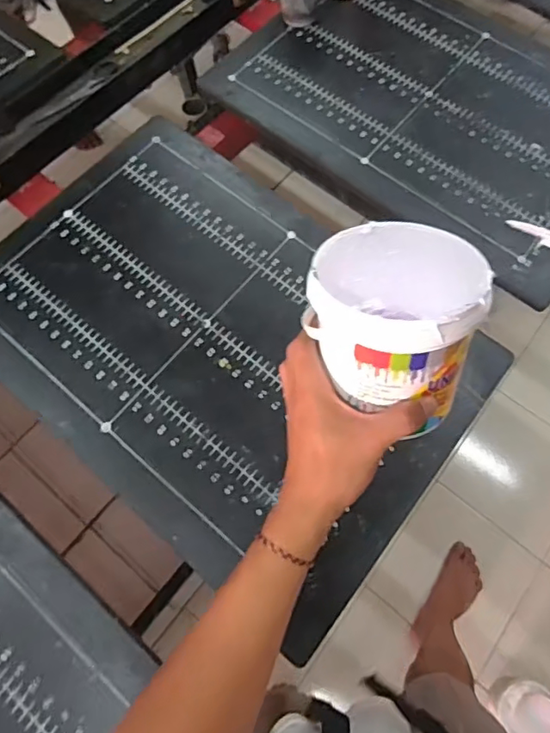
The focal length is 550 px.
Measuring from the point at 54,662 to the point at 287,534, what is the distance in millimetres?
322

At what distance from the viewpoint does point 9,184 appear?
755 mm

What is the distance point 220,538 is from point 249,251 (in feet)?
1.09

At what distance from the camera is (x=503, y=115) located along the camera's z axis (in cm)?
72.4

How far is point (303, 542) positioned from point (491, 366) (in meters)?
0.34

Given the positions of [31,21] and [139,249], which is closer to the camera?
[139,249]

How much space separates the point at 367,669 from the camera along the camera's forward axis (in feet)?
4.10

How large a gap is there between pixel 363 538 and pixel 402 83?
0.62m

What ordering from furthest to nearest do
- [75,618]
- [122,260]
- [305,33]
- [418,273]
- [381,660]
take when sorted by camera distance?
[381,660]
[305,33]
[122,260]
[75,618]
[418,273]

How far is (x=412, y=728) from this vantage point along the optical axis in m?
0.56

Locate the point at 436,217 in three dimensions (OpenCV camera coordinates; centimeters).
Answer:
(21.5, -19.9, 69.7)

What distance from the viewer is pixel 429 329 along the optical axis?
0.34 metres

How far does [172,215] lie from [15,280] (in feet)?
0.67

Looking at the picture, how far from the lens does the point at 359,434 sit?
15.30 inches

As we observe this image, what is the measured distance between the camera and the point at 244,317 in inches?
26.07

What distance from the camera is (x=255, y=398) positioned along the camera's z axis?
2.074ft

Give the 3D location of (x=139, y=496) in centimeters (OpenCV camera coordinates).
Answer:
(-14.1, 13.5, 61.9)

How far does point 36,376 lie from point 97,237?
0.19 m

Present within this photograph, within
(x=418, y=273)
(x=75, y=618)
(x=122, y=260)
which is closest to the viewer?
(x=418, y=273)

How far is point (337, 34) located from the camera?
80.7cm

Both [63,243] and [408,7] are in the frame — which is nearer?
[63,243]

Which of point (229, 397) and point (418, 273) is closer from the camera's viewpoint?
point (418, 273)

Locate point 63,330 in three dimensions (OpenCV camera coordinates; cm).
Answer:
(-24.8, -4.5, 67.2)
